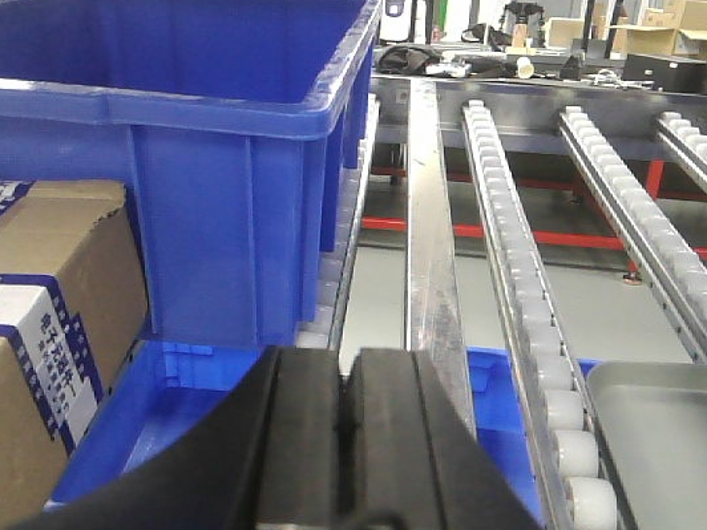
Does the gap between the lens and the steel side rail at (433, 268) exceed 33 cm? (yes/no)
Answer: yes
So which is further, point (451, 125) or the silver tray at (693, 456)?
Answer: point (451, 125)
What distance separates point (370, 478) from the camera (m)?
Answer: 0.081 m
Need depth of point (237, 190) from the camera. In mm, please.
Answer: 361 mm
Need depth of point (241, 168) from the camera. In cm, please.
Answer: 35.2 cm
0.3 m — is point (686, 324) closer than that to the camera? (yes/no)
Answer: no
